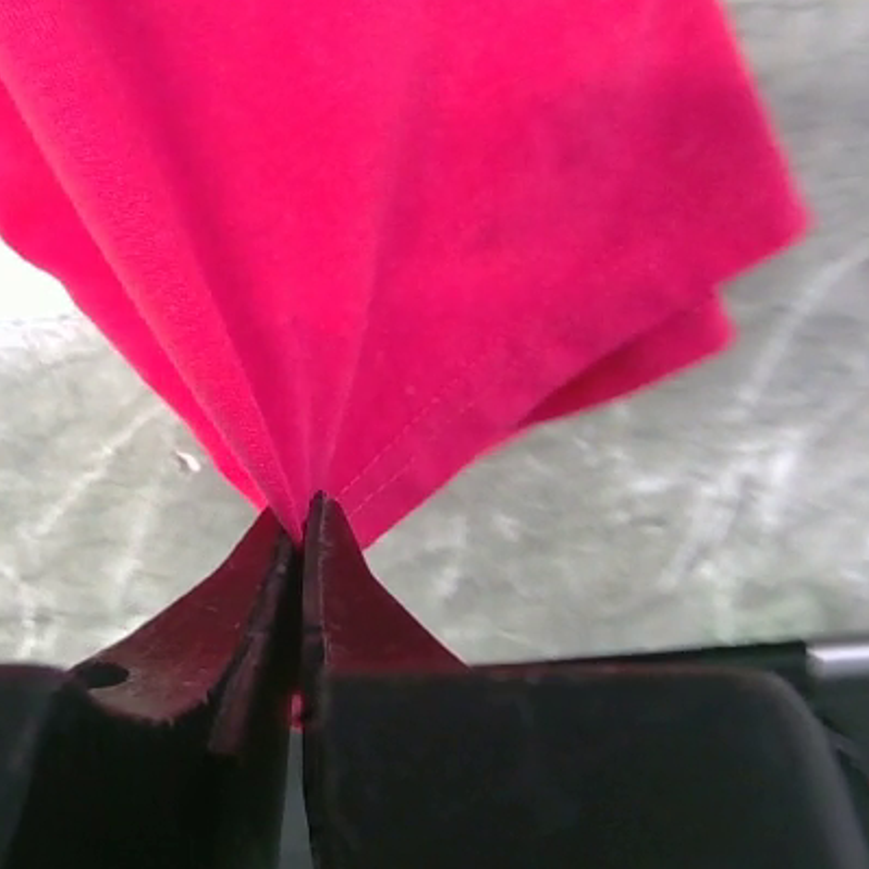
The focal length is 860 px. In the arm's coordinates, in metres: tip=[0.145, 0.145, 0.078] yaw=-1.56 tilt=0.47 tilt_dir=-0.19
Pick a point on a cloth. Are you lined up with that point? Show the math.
Cloth: at (401, 179)
Going straight down, the gripper lands at: (297, 462)
Gap right in the image: about 0.026 m
Gap up in the image: about 0.049 m
Image right, in the arm's axes = (cos(yaw), sin(yaw)) = (cos(-1.56), sin(-1.56)) = (0.011, -1.000)
Image up, in the arm's axes = (-sin(yaw), cos(yaw)) = (1.000, 0.011)
Move = gap right * image right + gap up * image up = 0.026 * (0.011, -1.000) + 0.049 * (1.000, 0.011) = (0.049, -0.025) m
Goal = tip + move = (0.145, 0.145) + (0.049, -0.025) = (0.194, 0.120) m
Length of the move = sqrt(0.049^2 + (-0.025)^2) = 0.055 m
Lined up (within 0.02 m)? 0.055 >= 0.02, so no
